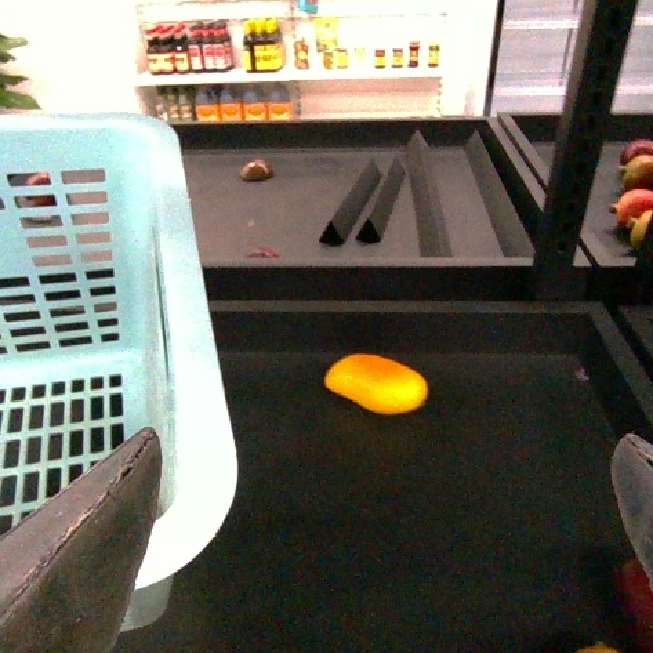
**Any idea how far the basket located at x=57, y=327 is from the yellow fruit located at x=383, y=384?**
35.3 cm

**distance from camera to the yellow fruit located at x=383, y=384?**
64.0 cm

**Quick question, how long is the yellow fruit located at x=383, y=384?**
11.0 cm

